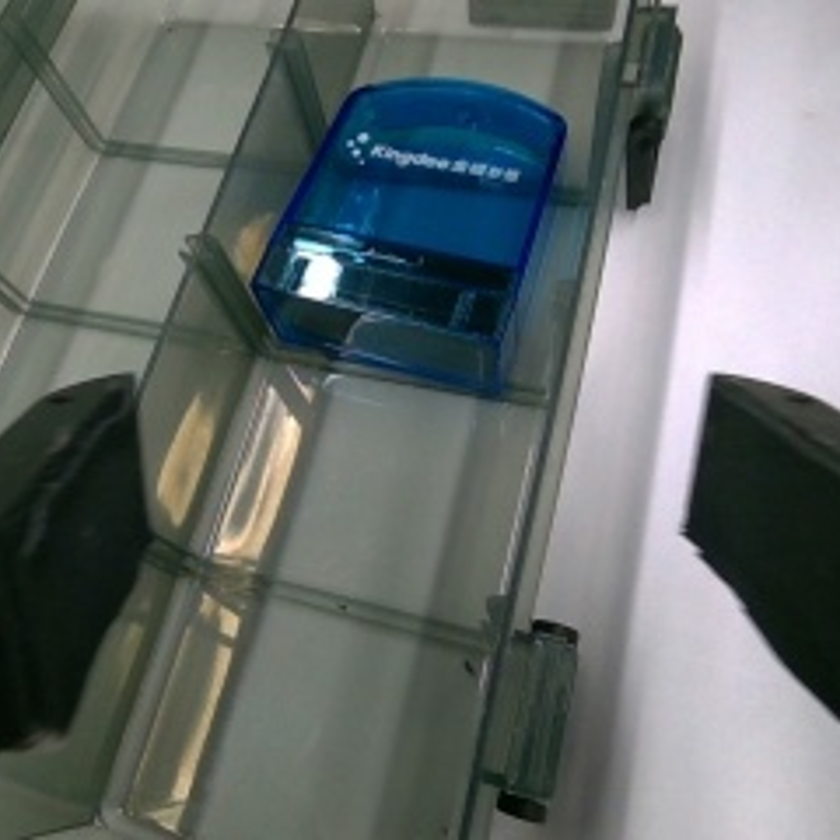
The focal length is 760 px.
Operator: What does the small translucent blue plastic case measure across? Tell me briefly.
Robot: My estimate is 5 centimetres.
